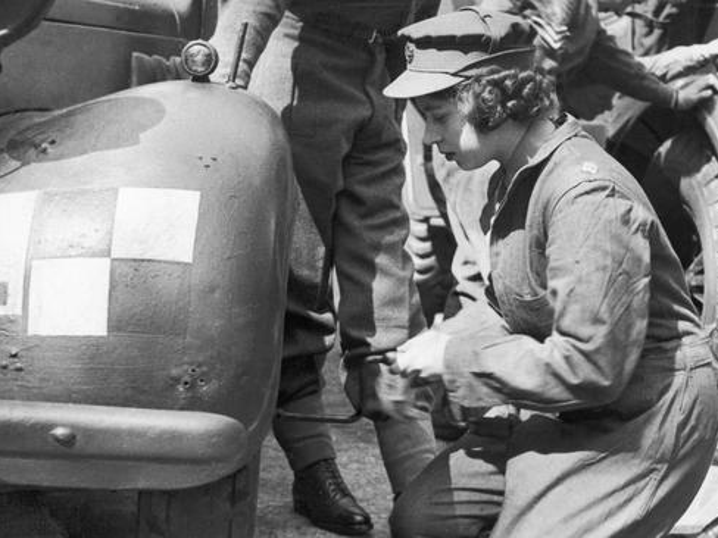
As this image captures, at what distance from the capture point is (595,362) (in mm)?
2760

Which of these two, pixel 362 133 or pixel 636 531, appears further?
pixel 362 133

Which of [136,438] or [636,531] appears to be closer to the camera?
[136,438]

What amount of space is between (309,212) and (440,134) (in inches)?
31.9

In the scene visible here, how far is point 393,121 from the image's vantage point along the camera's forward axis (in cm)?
399

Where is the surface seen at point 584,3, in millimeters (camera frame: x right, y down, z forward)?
(763, -898, 5143)

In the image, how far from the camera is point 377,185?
391 centimetres

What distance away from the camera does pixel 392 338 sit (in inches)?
151

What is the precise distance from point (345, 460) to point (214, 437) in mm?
2070

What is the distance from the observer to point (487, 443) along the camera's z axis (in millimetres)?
3323

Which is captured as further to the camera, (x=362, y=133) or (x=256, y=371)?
(x=362, y=133)

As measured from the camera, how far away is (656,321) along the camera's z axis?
2.98m

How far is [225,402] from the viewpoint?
252 centimetres

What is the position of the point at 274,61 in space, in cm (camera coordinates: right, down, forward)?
(-21, -53, 388)

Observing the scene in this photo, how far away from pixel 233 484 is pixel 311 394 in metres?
1.19

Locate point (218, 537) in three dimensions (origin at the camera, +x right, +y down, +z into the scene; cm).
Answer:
(-25, 47, 268)

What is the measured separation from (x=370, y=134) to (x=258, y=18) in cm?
53

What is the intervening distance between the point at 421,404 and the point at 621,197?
904 mm

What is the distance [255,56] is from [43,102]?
1.94 ft

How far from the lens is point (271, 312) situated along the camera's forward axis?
259 cm

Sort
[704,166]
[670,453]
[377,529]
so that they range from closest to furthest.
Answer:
[670,453] < [377,529] < [704,166]

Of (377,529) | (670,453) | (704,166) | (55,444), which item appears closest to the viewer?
(55,444)

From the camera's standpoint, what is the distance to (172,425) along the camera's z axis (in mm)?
2426
